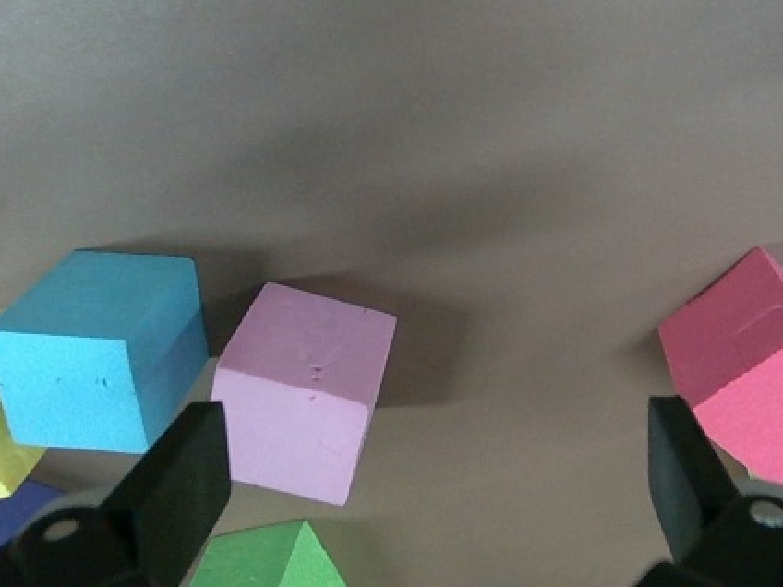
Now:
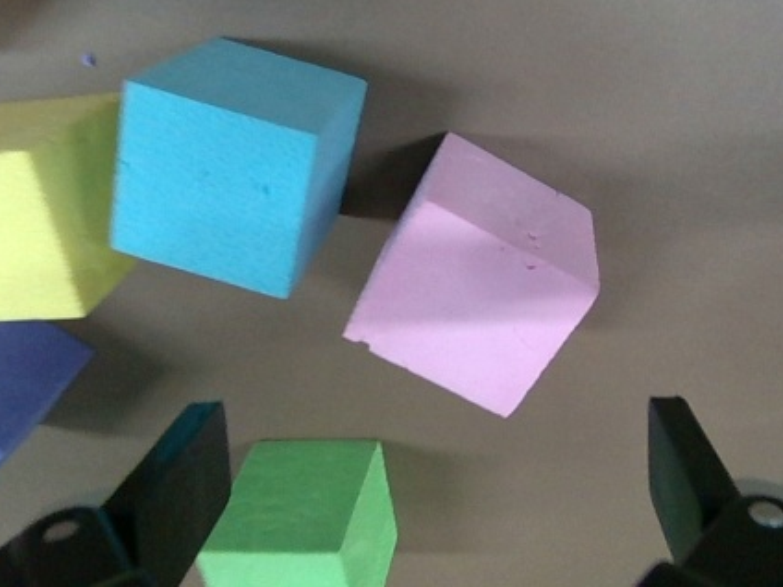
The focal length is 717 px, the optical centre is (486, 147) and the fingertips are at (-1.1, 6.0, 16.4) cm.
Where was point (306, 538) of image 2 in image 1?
out of view
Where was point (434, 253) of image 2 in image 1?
[238, 402]
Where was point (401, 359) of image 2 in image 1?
[249, 478]
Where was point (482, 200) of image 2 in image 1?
[278, 346]
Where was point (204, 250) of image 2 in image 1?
[78, 431]
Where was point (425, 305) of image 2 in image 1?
[248, 439]
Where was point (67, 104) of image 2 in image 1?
out of view
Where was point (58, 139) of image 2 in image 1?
out of view
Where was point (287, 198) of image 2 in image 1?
[120, 385]
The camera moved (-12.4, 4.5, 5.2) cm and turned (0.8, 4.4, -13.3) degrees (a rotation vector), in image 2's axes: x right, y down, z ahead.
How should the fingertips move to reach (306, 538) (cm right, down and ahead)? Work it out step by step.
Match in image 1: out of view, so can't triangulate
Estimated depth ≈ 27.8 cm
Right of the camera ≈ -7.1 cm
Down from the camera ≈ 15.3 cm
Offset = (right, down, depth) − fingertips = (-7.1, 15.3, 27.8) − (-1.1, 6.0, 16.4) = (-6.0, 9.3, 11.4) cm
Between the fingers? no
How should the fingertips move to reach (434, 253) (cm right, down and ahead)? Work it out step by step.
Match in image 1: (238, 402)
Lens distortion: small
Without the rotation = (238, 402) rotated by (-0.8, -4.4, 13.3) degrees = (118, 349)
Disparity in x = 118 − 434 = -316 px
Pixels from centre = 118 − 486 = -368 px
Depth = (focal length × move right − pixels from centre × move ahead) / disparity = (717 × (-12.4) − (-368) × 5.2) / (-316) = (-8890.8 − (-1913.6)) / (-316) = -6977.2 / (-316) = 22.1 cm
Right of the camera = (x − centre x) × depth / focal length = (434 − 486) × 22.1 / 717 = -1.6 cm
Down from the camera = (y − centre y) × depth / focal length = (253 − 147) × 22.1 / 717 = 3.3 cm
Offset = (right, down, depth) − fingertips = (-1.6, 3.3, 22.1) − (-1.1, 6.0, 16.4) = (-0.5, -2.7, 5.7) cm
Between the fingers? no
